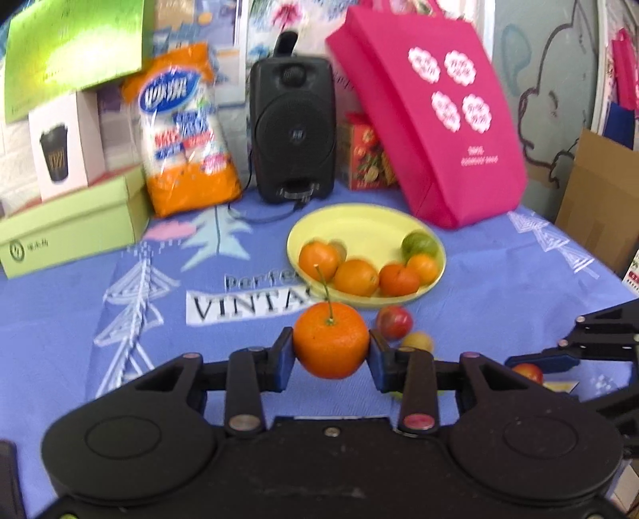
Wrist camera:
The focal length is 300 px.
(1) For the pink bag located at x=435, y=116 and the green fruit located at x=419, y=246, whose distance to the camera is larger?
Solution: the pink bag
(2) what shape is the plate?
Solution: round, with a shallow rim
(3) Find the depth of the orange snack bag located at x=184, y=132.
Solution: about 14.2 inches
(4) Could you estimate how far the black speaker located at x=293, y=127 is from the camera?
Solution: about 14.8 inches
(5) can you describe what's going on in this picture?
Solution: a black gripper is holding an orange with a stem above a table covered in a blue printed cloth. behind it there's a plate of mixed fruit, with a few more pieces lying on the cloth nearby. further back are a black speaker, an orange and white snack bag, some boxes and a bright pink bag with white flowers on it.
